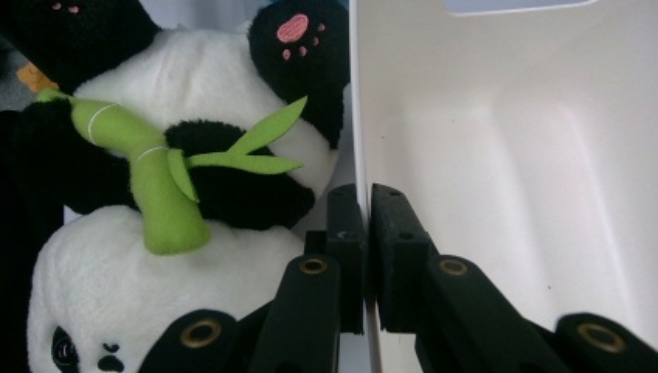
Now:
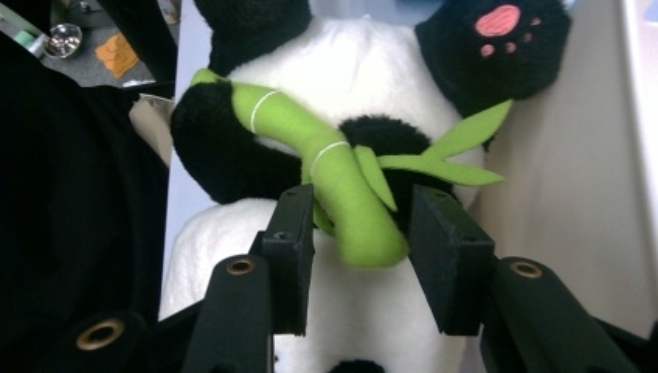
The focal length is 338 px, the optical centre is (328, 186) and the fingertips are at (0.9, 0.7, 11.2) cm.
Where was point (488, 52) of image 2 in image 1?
[287, 55]
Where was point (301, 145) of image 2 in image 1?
[129, 152]
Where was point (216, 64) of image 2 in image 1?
[62, 83]
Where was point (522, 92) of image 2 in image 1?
[323, 88]
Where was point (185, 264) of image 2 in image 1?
[40, 276]
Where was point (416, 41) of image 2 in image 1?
[249, 47]
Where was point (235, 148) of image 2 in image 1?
[79, 161]
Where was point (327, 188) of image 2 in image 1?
[137, 188]
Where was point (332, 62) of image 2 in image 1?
[165, 74]
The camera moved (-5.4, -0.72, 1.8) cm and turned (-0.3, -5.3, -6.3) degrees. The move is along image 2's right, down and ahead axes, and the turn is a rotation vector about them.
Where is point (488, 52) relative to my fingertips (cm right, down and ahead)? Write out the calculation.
Match in image 1: (287, 55)
Lens distortion: small
With the camera's turn undone = (287, 55) rotated by (0.3, 5.3, 6.3) degrees = (333, 52)
Disparity in x = 333 − 488 = -155 px
Pixels from centre = 333 − 328 = 5 px
Depth = (focal length × move right − pixels from centre × move ahead) ÷ disparity = (338 × (-5.4) − 5 × 1.8) ÷ (-155) = (-1825.2 − 9) ÷ (-155) = -1834.2 ÷ (-155) = 11.8 cm
Right of the camera = (x − centre x) × depth ÷ focal length = (488 − 328) × 11.8 ÷ 338 = 5.6 cm
Down from the camera = (y − centre y) × depth ÷ focal length = (52 − 186) × 11.8 ÷ 338 = -4.7 cm
From the fingertips = (right, down, depth) − fingertips = (5.6, -4.7, 11.8) − (0.9, 0.7, 11.2) = (4.7, -5.4, 0.6) cm
Would closing now pinch that exact spot? no
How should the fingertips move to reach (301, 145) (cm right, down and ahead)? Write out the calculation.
Match in image 1: (129, 152)
Lens distortion: small
With the camera's turn undone = (129, 152) rotated by (0.3, 5.3, 6.3) degrees = (174, 133)
Disparity in x = 174 − 301 = -127 px
Pixels from centre = 174 − 328 = -154 px
Depth = (focal length × move right − pixels from centre × move ahead) ÷ disparity = (338 × (-5.4) − (-154) × 1.8) ÷ (-127) = (-1825.2 − (-277.2)) ÷ (-127) = -1548 ÷ (-127) = 12.2 cm
Right of the camera = (x − centre x) × depth ÷ focal length = (301 − 328) × 12.2 ÷ 338 = -1.0 cm
Down from the camera = (y − centre y) × depth ÷ focal length = (145 − 186) × 12.2 ÷ 338 = -1.5 cm
From the fingertips = (right, down, depth) − fingertips = (-1.0, -1.5, 12.2) − (0.9, 0.7, 11.2) = (-1.9, -2.2, 1.0) cm
Would closing now pinch that exact spot? no
